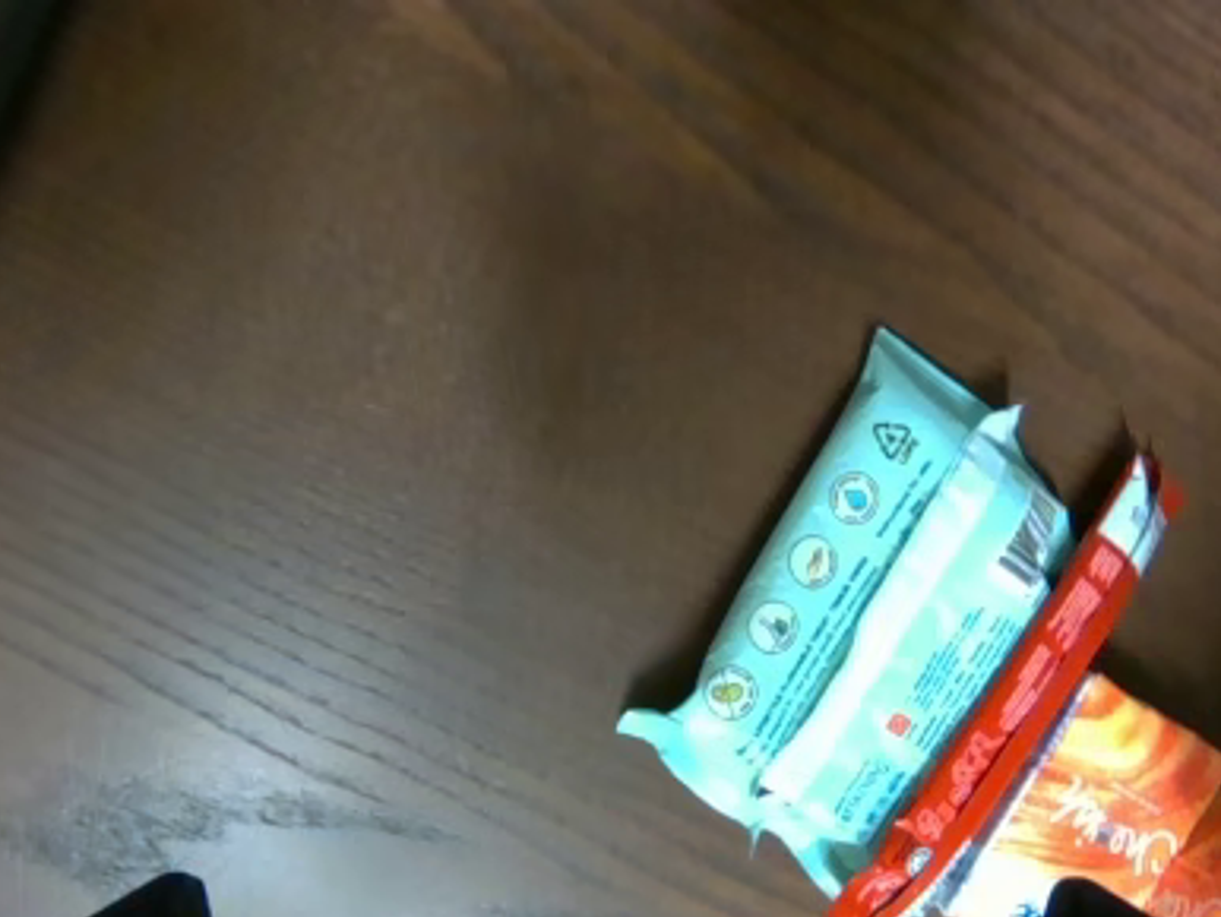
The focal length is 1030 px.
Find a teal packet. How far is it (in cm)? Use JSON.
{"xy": [893, 596], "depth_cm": 25.3}
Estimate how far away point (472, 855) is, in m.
0.272
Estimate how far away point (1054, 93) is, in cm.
27.0
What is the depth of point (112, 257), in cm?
24.6
